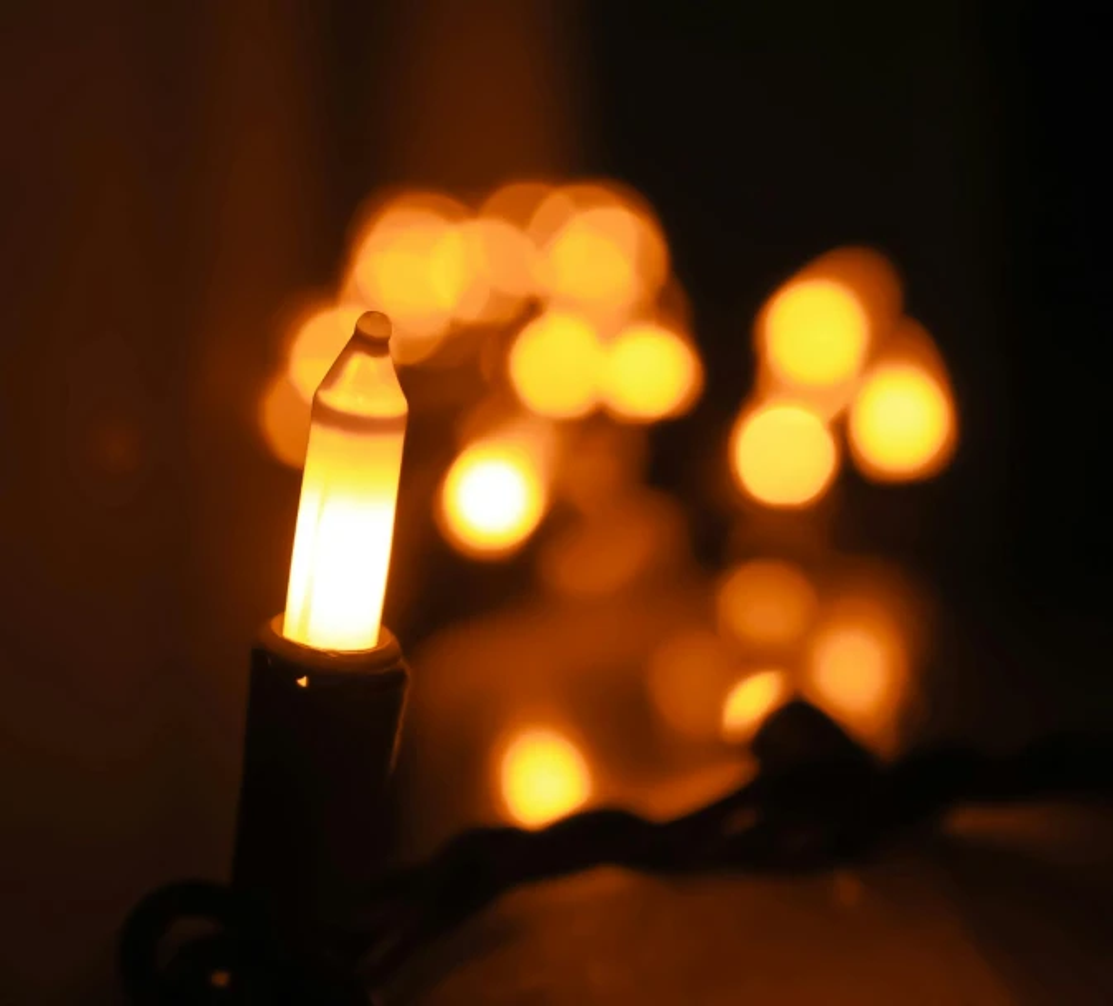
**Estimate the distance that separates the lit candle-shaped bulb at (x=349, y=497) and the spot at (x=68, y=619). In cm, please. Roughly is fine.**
3 cm

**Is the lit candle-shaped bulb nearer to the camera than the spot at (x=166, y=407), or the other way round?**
The lit candle-shaped bulb

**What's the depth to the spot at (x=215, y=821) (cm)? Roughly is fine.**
12 cm

